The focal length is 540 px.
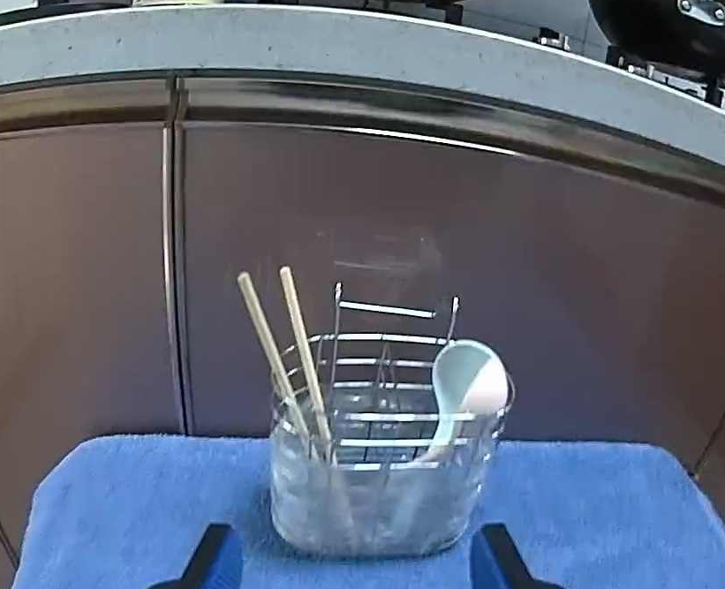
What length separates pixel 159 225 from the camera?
36.8cm

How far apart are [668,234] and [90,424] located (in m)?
0.529

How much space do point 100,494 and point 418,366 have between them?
0.903 ft

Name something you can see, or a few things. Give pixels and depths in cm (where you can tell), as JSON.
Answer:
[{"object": "white spoon", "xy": [469, 385], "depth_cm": 32.9}, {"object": "pale counter", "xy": [189, 36], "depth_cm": 30.8}, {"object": "wire utensil holder", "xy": [385, 469]}]

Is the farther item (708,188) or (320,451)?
(708,188)

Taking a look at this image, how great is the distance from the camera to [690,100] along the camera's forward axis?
1.118ft

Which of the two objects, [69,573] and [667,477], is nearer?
[69,573]

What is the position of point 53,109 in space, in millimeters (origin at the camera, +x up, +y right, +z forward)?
(140, -212, 321)

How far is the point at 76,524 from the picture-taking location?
33.2 cm

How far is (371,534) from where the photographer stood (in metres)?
0.331

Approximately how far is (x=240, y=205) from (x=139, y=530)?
243mm

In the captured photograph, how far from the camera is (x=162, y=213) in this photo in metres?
0.365

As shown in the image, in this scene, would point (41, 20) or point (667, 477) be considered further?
point (667, 477)

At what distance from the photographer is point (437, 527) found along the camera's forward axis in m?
0.336

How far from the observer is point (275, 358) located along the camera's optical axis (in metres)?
0.301

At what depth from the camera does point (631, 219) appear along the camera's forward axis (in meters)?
0.393

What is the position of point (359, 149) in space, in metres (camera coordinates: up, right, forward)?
(0.099, -0.002, 0.359)

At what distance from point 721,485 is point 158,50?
0.747 m
